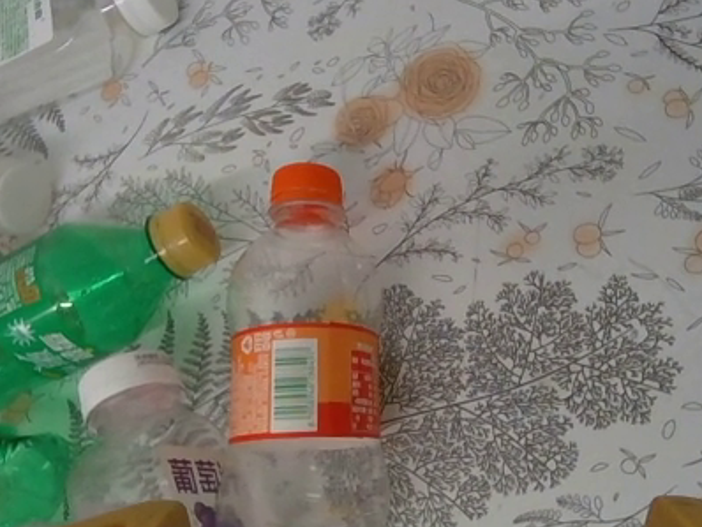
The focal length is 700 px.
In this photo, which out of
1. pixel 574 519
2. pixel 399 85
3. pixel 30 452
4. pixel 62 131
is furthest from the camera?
pixel 62 131

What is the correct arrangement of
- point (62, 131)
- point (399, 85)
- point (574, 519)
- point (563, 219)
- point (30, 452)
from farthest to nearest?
point (62, 131) → point (399, 85) → point (30, 452) → point (563, 219) → point (574, 519)

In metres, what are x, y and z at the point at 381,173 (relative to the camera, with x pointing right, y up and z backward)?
(0.015, 0.042, -0.326)

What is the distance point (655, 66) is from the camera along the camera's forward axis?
0.952ft

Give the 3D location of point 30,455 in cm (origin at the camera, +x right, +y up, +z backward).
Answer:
(-13.6, -8.2, -30.7)

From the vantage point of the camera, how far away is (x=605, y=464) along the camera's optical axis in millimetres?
251

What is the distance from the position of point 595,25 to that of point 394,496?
224 mm

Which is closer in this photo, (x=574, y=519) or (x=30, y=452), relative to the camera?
(x=574, y=519)

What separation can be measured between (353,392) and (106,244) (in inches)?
5.24

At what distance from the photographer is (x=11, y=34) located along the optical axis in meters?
0.39

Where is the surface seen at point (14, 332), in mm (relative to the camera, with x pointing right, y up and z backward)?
(-140, -29, -304)

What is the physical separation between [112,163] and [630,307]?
0.917 feet

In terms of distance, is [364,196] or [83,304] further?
[364,196]

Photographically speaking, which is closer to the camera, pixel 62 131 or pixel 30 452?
pixel 30 452

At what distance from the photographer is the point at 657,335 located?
258 millimetres

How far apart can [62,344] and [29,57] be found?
16.8cm

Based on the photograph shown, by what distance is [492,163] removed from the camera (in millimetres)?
305

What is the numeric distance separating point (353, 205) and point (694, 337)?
15.8 centimetres

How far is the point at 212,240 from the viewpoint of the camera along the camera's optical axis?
313 mm

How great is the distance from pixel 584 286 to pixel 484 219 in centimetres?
5.3

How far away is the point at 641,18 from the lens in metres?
0.30

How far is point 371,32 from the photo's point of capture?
35.2 centimetres

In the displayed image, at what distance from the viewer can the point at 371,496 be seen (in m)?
0.27
